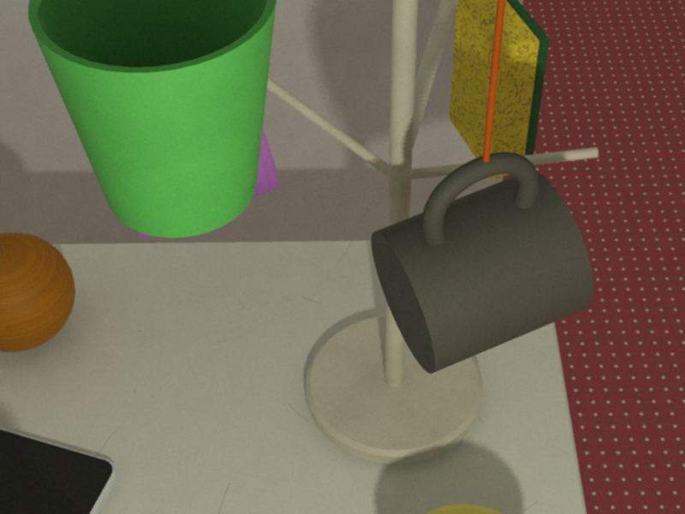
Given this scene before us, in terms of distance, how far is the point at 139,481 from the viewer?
0.734 meters

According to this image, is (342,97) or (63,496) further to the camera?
(342,97)

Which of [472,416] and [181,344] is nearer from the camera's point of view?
[472,416]

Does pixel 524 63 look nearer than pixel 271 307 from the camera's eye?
Yes

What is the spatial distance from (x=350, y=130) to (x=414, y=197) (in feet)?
0.361

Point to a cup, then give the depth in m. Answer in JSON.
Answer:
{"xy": [163, 117], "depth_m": 0.391}

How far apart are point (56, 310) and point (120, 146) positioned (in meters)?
0.395

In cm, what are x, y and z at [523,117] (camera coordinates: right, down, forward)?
(11.8, -9.0, 76.2)

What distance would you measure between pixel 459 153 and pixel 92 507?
57.2cm

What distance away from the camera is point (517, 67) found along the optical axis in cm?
72.9

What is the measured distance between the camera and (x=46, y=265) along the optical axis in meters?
0.773

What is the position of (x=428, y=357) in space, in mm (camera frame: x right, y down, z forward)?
(41, 48, 555)

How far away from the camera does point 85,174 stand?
1.168 m

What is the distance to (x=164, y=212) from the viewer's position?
432 millimetres

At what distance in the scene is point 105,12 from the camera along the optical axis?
438 mm

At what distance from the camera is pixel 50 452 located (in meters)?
0.740

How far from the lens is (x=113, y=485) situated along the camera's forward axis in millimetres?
730

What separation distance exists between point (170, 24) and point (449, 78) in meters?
0.657
